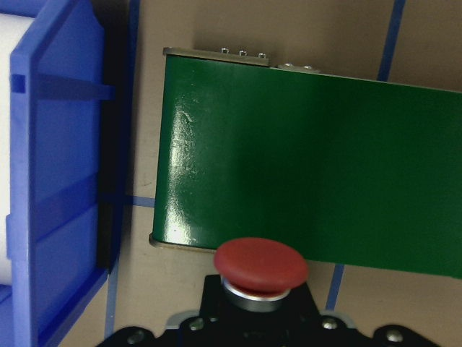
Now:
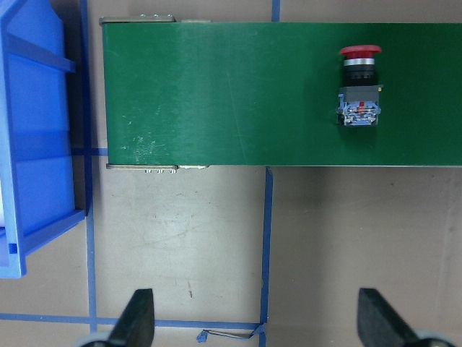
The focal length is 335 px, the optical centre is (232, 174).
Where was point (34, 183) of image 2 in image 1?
[54, 262]
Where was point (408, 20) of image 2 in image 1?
out of view
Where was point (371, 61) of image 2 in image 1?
out of view
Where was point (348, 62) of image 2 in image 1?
out of view
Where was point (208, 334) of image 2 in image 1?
out of view
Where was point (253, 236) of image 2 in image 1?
hidden
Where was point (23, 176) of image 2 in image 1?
[41, 261]
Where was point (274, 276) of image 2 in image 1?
out of view
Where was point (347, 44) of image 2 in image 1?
out of view
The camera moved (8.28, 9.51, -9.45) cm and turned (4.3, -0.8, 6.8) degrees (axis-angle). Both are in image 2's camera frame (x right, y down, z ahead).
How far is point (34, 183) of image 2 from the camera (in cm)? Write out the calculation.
In image 1: (54, 262)
Lens distortion: small
With the camera's turn undone = (54, 262) rotated by (-4.3, 0.8, -6.8) degrees = (69, 309)
Disparity in y = 309 - 183 = 126 px
Pixels from centre = 309 - 174 = 135 px
Depth = (focal length × move down - pixels from centre × move ahead) / disparity = (335 × 9.51 - 135 × (-9.45)) / 126 = (3185.85 - (-1275.75)) / 126 = 4461.6 / 126 = 35.4 cm
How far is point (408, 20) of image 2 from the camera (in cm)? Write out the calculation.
In image 1: out of view, so can't triangulate
Depth ≈ 41.1 cm
